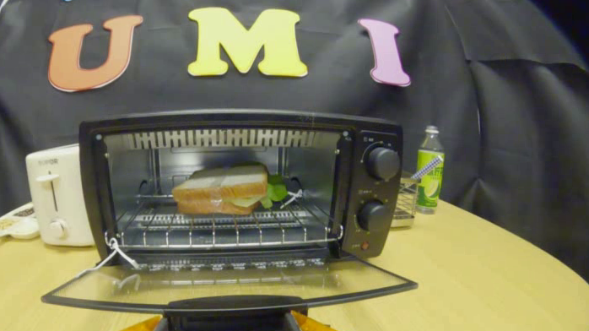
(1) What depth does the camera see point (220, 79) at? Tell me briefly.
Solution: Somewhere near 744 millimetres.
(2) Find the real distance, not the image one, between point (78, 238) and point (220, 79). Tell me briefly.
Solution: Roughly 614 millimetres in a straight line.
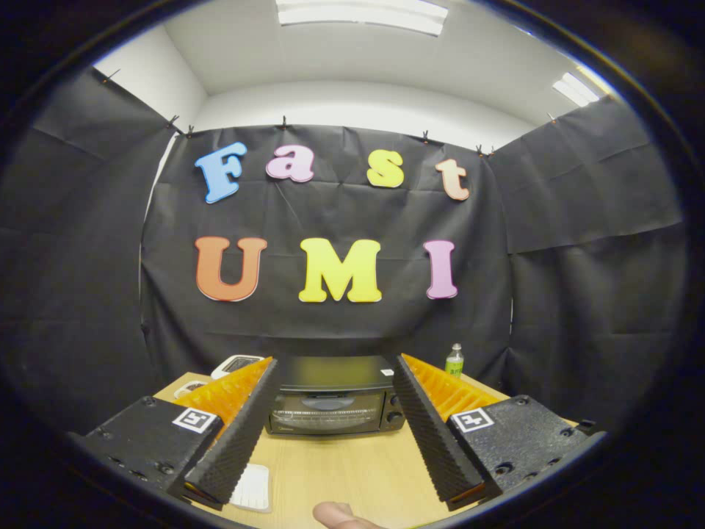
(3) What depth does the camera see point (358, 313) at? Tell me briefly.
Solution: Somewhere near 993 millimetres.
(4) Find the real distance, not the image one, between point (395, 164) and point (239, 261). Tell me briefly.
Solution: Roughly 977 millimetres in a straight line.
